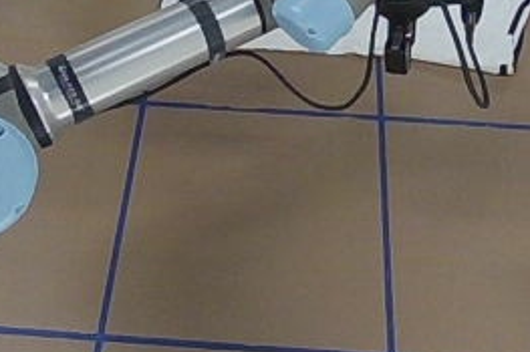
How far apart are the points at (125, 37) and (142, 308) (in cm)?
43.0
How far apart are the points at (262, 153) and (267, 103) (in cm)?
10.4
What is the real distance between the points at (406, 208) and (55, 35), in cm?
68.7
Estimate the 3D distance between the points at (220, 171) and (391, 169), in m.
0.27
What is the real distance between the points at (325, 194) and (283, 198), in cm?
6.6
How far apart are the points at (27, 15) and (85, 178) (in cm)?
38.4
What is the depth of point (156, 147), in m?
1.20
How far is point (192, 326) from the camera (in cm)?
103.2
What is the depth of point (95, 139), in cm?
121.6
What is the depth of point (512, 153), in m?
1.20
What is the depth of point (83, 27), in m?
1.35
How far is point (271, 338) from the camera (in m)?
1.02
